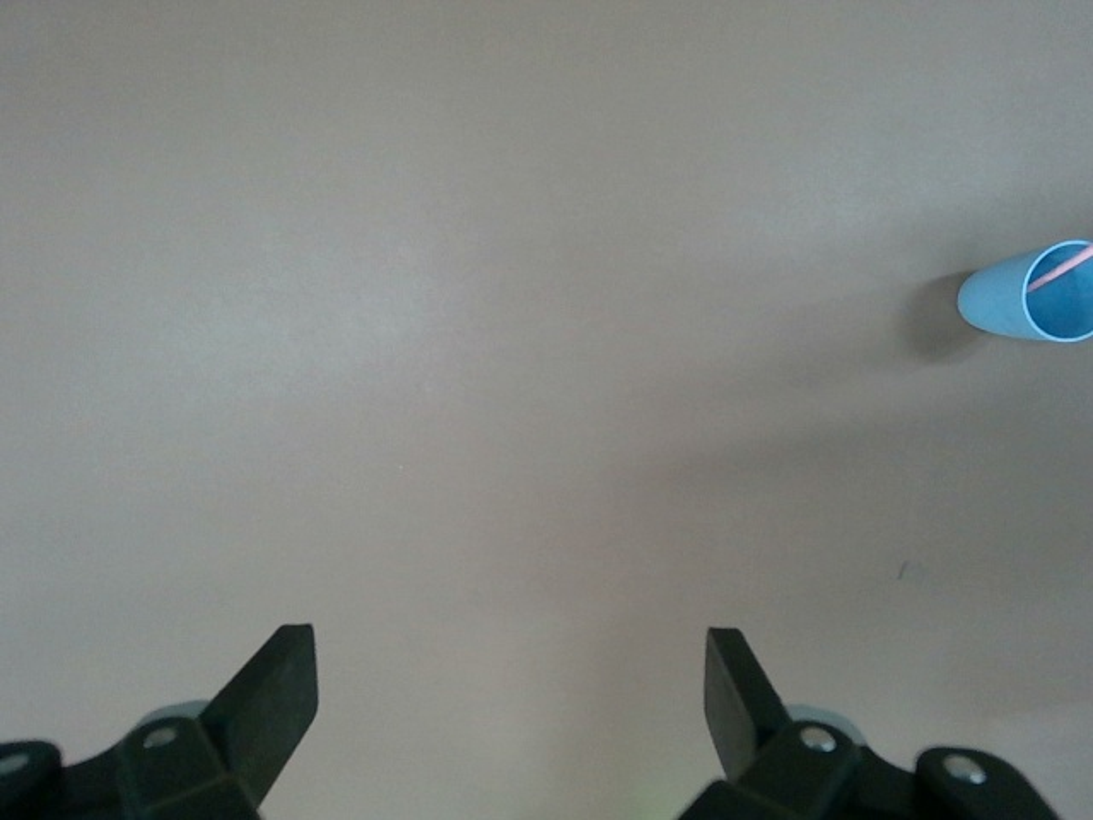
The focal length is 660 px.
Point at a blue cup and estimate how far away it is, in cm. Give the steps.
Pixel: (996, 303)
Edge pixels: (1025, 253), (1025, 337)
Apparent size = 337 − 253 = 84 px
Physical size ≈ 6.7 cm
Depth = focal length × physical size ÷ apparent size = 660 × 6.7 ÷ 84 = 52.6 cm
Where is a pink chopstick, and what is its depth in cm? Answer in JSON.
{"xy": [1064, 269], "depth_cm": 54.5}
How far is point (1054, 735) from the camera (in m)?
0.665
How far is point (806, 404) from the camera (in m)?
0.624
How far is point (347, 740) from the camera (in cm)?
66.4
